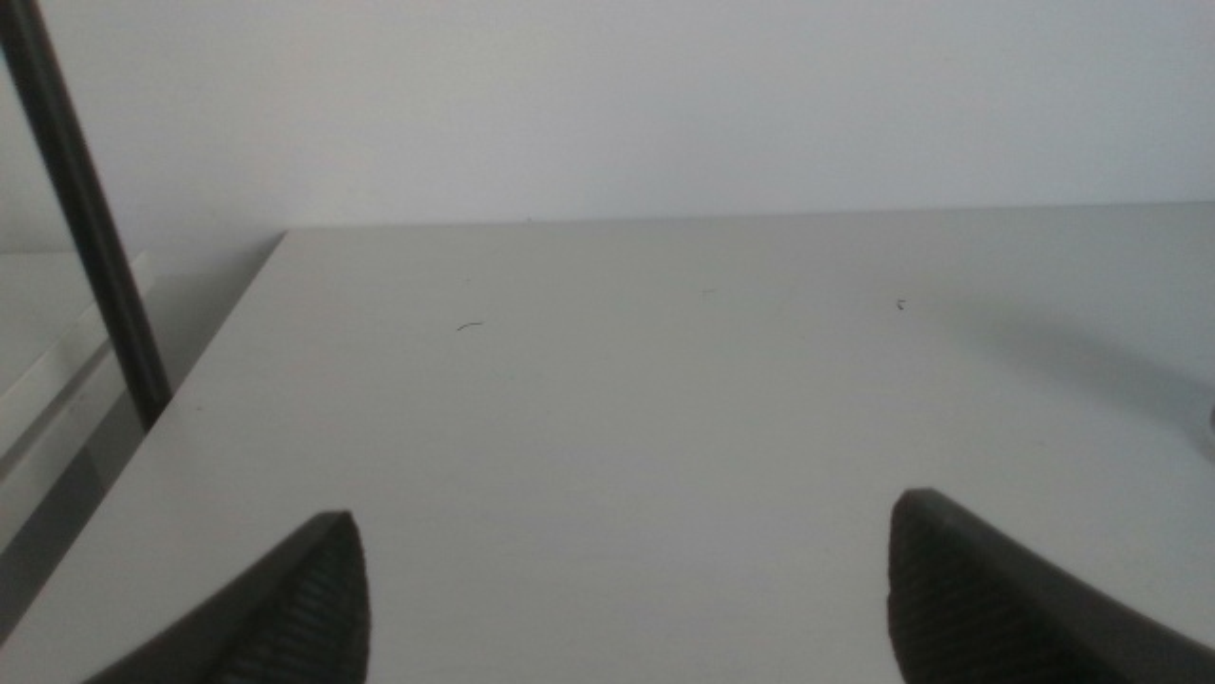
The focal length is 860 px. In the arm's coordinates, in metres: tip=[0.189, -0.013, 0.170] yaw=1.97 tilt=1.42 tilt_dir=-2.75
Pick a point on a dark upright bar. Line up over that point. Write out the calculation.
Dark upright bar: pixel (86, 221)
Going straight down, the gripper lands: below the picture
Offset right in the picture ≈ -0.245 m
Offset up in the picture ≈ 0.293 m
Picture right, in the arm's axes = (cos(yaw), sin(yaw)) = (cos(1.97), sin(1.97)) = (-0.389, 0.921)
Picture up, in the arm's axes = (-sin(yaw), cos(yaw)) = (-0.921, -0.389)
Move = offset right × picture right + offset up × picture up = -0.245 × (-0.389, 0.921) + 0.293 × (-0.921, -0.389) = (-0.175, -0.340) m
Goal = tip + move = (0.189, -0.013) + (-0.175, -0.340) = (0.014, -0.353) m
Length of the move = √((-0.175)² + (-0.340)²) = 0.382 m
Lined up already (within 0.02 m)? 0.382 ≥ 0.02, so no
